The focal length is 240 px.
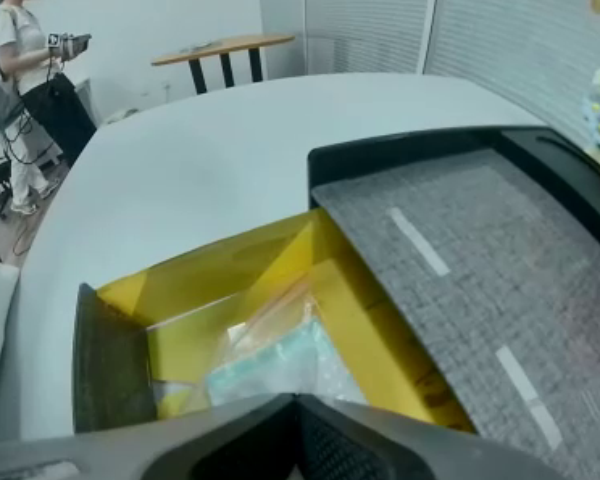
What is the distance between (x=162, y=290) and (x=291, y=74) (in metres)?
2.405

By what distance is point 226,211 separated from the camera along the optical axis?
20.1cm

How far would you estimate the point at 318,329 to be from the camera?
12.4 cm

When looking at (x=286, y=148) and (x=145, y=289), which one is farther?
(x=286, y=148)

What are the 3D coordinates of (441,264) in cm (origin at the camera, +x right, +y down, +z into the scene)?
(5.3, 0.8, 8.3)

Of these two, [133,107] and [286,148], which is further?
[133,107]

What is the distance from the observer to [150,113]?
0.422m

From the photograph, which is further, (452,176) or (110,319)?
(452,176)

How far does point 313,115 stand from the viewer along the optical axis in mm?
340

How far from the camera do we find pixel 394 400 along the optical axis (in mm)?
97

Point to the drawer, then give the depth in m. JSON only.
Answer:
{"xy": [197, 284], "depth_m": 0.122}

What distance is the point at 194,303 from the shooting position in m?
0.131

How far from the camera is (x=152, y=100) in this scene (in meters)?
2.303

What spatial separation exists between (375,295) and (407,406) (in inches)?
2.49

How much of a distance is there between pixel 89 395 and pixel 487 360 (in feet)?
0.465

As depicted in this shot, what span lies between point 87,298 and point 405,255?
0.456 ft

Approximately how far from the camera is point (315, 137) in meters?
0.287

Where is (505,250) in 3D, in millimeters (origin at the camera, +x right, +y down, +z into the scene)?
(88, 2, 87)

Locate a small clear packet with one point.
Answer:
[271, 350]
